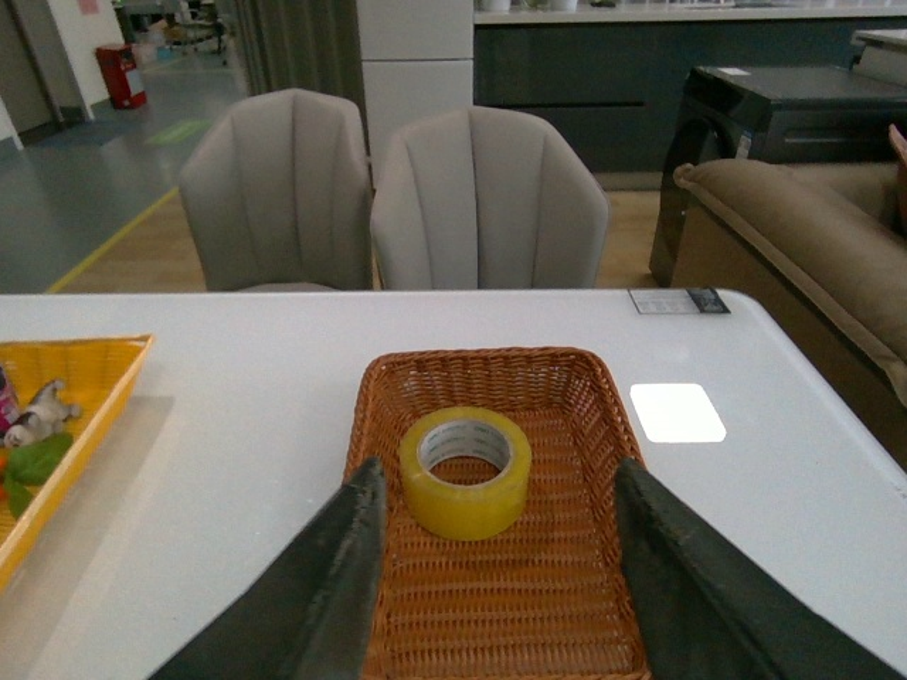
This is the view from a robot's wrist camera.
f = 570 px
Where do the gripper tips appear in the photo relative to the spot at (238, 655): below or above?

above

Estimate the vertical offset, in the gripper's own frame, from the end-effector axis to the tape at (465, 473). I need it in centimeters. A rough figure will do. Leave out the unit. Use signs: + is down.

30

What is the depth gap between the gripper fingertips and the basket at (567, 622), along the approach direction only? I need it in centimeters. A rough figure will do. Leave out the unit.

18

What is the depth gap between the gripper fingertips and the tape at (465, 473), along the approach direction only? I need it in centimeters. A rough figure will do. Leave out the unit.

32

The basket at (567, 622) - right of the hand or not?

yes

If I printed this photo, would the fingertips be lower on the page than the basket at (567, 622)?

no

